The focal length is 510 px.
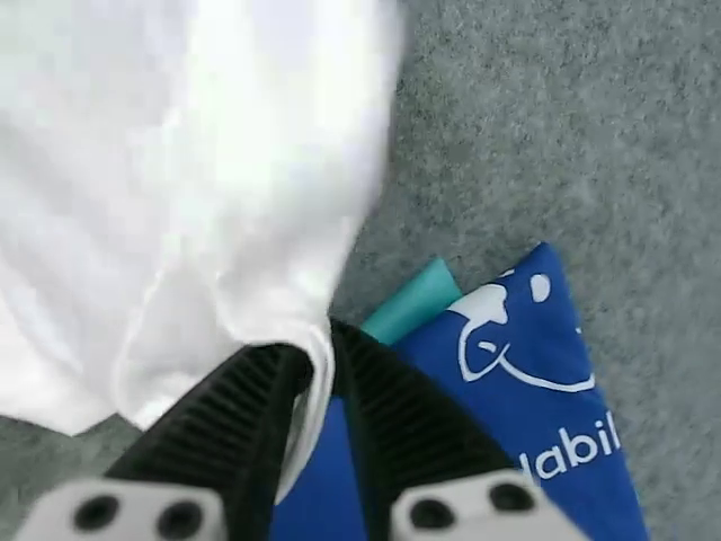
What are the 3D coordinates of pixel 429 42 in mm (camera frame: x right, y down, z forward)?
(29, -84, 194)

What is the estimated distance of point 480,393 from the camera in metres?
0.205

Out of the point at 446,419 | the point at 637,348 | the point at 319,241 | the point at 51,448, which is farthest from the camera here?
the point at 637,348

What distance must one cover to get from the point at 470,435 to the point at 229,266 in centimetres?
8.5

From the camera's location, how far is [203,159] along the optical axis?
153 mm

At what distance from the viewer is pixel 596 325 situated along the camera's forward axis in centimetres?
24.8

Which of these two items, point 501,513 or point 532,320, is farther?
point 532,320

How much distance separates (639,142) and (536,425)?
0.440ft

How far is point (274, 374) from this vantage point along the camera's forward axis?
0.358 feet

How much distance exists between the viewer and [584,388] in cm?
22.1

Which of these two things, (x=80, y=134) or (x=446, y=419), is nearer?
(x=446, y=419)

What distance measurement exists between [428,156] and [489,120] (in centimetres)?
3.0

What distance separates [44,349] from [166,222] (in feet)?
0.188

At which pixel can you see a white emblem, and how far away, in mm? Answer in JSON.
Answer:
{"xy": [496, 339], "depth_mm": 200}

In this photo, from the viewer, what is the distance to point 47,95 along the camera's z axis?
15.1 cm

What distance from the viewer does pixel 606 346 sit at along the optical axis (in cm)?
25.3

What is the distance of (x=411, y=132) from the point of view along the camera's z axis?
0.657 ft

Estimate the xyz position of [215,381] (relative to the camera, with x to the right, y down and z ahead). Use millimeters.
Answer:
(-28, 24, 105)
